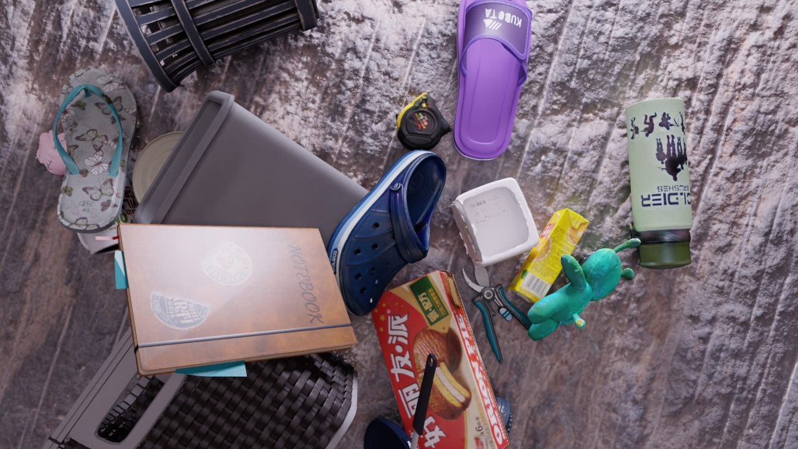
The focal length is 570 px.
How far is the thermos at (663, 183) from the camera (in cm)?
79.8
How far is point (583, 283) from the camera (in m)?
0.74
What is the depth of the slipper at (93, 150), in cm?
75.7
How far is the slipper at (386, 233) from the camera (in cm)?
75.0
